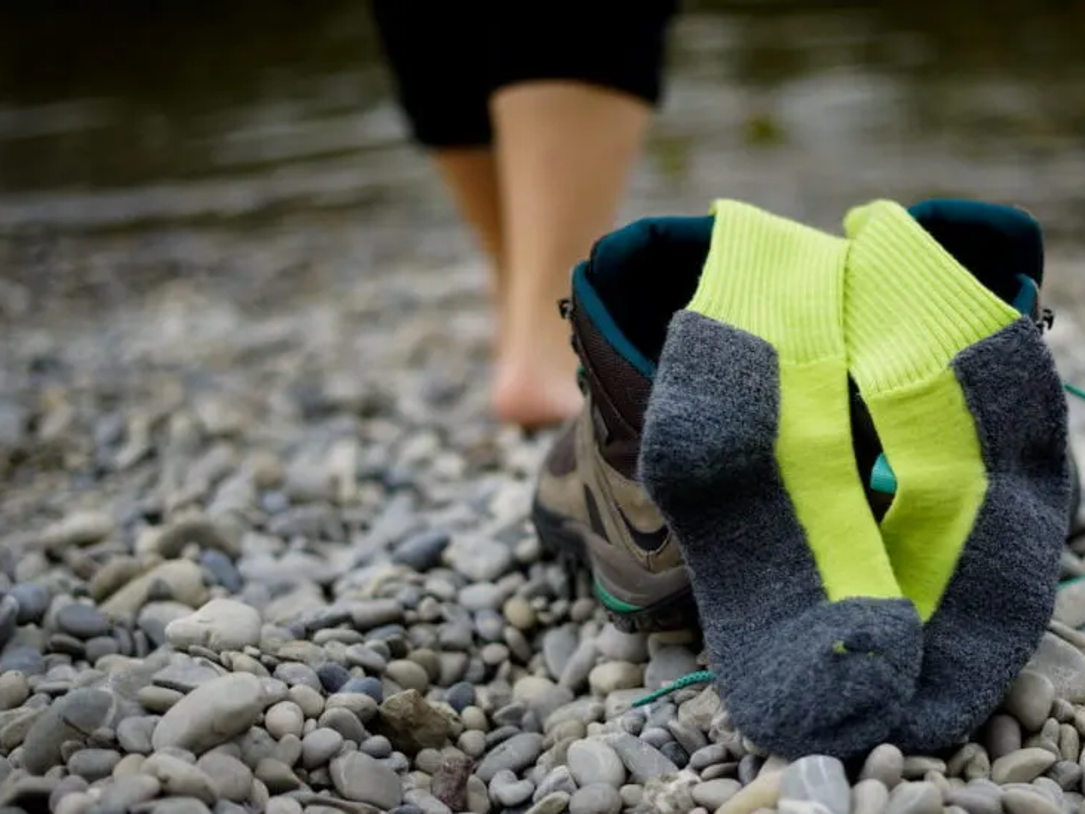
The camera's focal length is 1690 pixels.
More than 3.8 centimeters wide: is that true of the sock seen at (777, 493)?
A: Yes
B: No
A
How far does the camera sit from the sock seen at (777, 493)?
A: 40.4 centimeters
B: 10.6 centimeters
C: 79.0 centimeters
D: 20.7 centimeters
C
